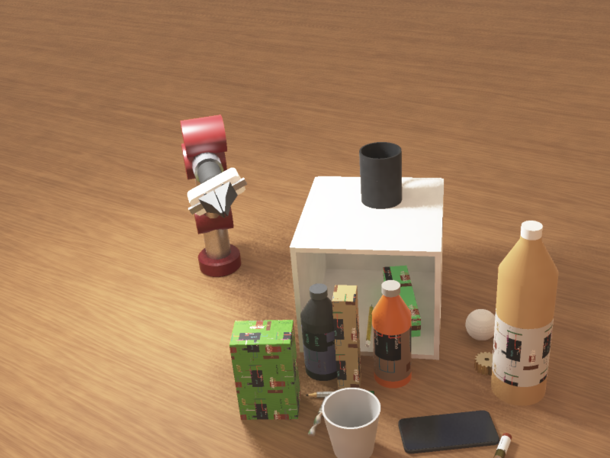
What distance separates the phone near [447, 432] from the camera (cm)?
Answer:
About 118 cm.
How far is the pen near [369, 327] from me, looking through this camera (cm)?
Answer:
About 141 cm.
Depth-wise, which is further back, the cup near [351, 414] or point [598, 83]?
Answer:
Point [598, 83].
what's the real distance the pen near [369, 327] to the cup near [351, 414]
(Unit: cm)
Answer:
About 25 cm.
